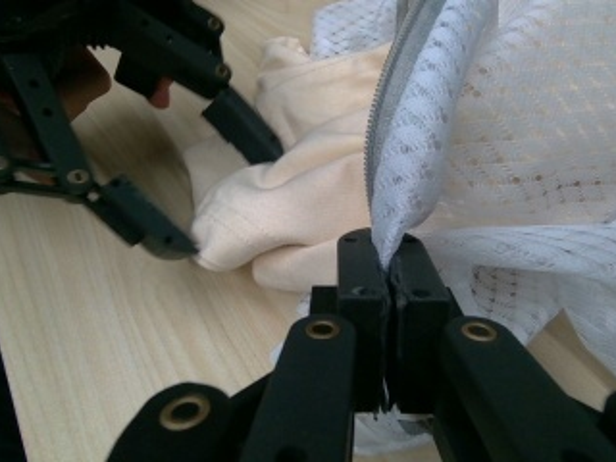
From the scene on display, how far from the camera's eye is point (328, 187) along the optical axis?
15.7 centimetres

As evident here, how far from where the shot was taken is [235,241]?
0.541ft

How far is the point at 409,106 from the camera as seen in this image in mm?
88

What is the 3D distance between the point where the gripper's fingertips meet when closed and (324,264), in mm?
51

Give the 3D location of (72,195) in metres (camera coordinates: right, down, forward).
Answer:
(-0.081, -0.012, 0.149)

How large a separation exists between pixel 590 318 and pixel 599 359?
20mm

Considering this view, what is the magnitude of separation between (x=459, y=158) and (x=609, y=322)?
0.252ft

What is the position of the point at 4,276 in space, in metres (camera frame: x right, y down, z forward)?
(-0.148, 0.022, 0.213)

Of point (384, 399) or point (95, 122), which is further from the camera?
point (95, 122)

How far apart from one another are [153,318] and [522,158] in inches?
6.19

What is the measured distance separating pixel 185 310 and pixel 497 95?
14.7 cm

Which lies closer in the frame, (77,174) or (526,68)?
(526,68)

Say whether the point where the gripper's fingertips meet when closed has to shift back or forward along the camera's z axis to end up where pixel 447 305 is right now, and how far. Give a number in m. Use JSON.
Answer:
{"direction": "back", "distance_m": 0.040}

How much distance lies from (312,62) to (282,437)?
22.2 centimetres

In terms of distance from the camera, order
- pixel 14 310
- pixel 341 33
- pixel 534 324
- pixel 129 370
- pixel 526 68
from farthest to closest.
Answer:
pixel 341 33 → pixel 14 310 → pixel 129 370 → pixel 534 324 → pixel 526 68

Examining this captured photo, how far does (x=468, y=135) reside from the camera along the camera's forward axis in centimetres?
11.0

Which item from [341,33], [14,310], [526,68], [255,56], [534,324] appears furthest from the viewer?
[255,56]

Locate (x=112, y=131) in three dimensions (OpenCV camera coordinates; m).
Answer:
(-0.118, -0.060, 0.262)

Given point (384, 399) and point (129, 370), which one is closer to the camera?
point (384, 399)

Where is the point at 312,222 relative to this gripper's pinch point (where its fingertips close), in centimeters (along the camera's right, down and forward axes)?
(-1.4, -1.0, 5.0)

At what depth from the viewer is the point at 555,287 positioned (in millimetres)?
132

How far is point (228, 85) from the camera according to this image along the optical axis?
0.186 metres

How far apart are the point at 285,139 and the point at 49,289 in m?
0.134

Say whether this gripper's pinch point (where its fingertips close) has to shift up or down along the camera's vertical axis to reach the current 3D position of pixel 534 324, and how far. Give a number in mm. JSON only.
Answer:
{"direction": "down", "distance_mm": 26}

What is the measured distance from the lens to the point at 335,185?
156mm

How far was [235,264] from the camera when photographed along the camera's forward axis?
0.563 feet

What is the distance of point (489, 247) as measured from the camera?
11.7cm
